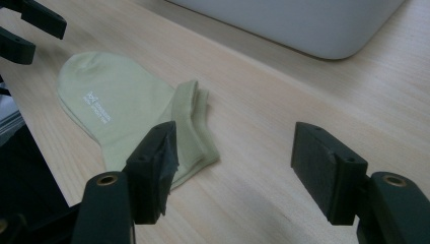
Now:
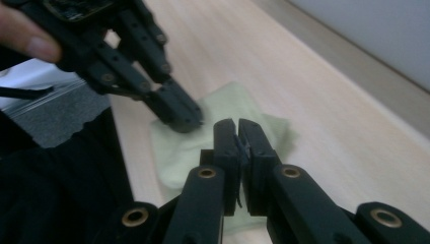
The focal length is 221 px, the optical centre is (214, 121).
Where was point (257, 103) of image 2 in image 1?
[149, 70]
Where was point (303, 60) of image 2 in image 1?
[182, 36]
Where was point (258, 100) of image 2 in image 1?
[150, 68]
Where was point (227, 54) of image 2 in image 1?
[124, 45]
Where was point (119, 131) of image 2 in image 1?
[31, 120]
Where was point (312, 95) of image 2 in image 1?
[190, 55]
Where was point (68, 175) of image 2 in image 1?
out of view
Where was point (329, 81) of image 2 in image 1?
[201, 45]
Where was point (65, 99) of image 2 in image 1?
out of view
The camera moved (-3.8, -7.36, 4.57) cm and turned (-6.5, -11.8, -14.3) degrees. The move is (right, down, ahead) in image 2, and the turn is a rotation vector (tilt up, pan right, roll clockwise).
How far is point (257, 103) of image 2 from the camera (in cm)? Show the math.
Match in image 1: (149, 70)
Lens distortion: small
Corrected for the turn = (149, 70) rotated by (6.5, 11.8, 14.3) degrees = (212, 36)
Parallax in y = 36 - 103 = -67 px
Pixels from centre = 36 - 121 = -85 px
Depth = (focal length * move down - pixels from centre * move ahead) / parallax = (221 * (-7.36) - (-85) * 4.57) / (-67) = (-1626.56 - (-388.45)) / (-67) = -1238.11 / (-67) = 18.5 cm
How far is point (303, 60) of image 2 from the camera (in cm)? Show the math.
Match in image 1: (182, 36)
Lens distortion: small
Corrected for the turn = (182, 36) rotated by (6.5, 11.8, 14.3) degrees = (253, 6)
Parallax in y = 6 - 60 = -54 px
Pixels from centre = 6 - 121 = -115 px
Depth = (focal length * move down - pixels from centre * move ahead) / parallax = (221 * (-7.36) - (-115) * 4.57) / (-54) = (-1626.56 - (-525.55)) / (-54) = -1101.01 / (-54) = 20.4 cm
